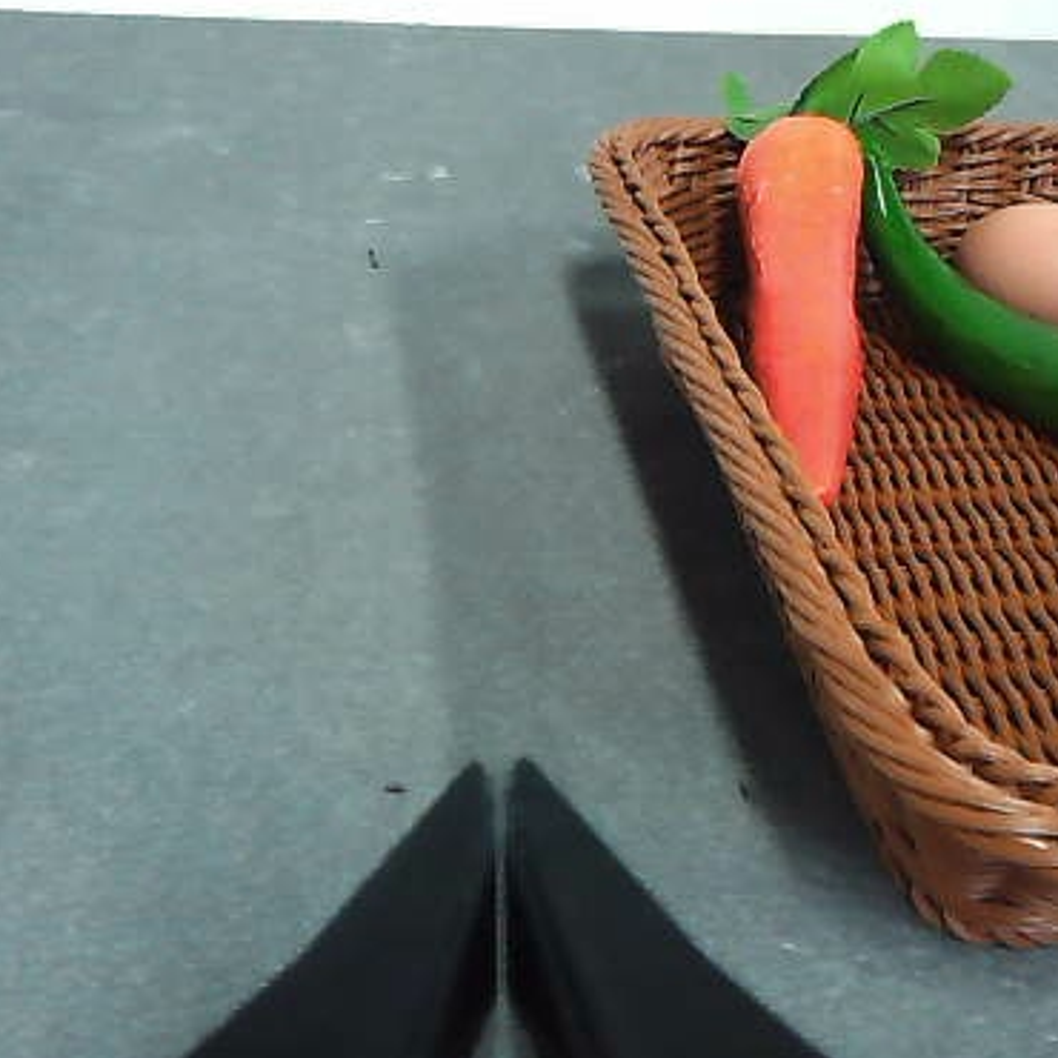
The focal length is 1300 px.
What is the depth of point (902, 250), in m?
0.401
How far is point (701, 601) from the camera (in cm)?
32.4
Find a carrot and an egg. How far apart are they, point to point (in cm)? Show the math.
Carrot: pixel (802, 167), depth ≈ 38.1 cm
Egg: pixel (1056, 261), depth ≈ 39.7 cm
Gap in the image plane ≈ 8.5 cm
Depth gap = 39.7 - 38.1 = 1.6 cm
Distance = sqrt(gap in the image plane^2 + depth gap^2) = sqrt(8.5^2 + 1.6^2) = 8.6 cm
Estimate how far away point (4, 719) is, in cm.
27.9
